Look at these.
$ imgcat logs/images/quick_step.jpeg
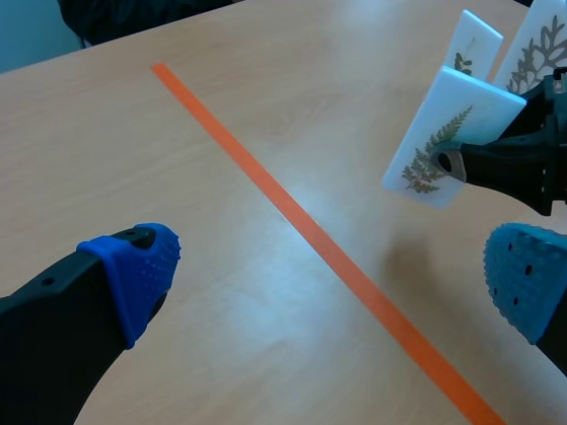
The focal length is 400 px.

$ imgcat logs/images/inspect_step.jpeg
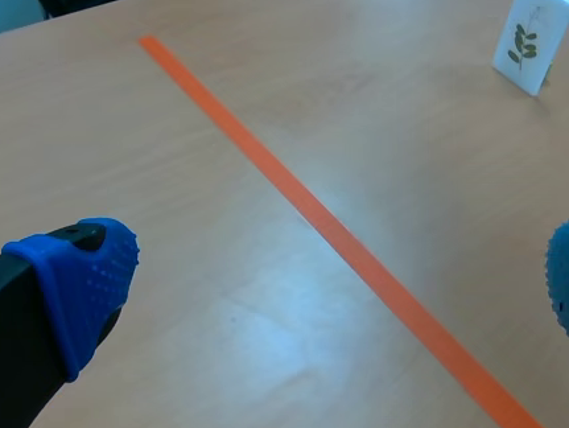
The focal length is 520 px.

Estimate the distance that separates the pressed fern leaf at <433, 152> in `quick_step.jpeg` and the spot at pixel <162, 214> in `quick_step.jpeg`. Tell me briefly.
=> 24.4 centimeters
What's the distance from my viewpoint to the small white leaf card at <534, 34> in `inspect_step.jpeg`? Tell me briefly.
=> Maybe 46.9 centimeters.
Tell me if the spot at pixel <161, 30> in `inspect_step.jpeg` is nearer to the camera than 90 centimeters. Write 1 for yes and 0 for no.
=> 1
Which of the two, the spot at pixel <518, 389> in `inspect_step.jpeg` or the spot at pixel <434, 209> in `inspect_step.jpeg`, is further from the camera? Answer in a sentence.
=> My answer is the spot at pixel <434, 209> in `inspect_step.jpeg`.
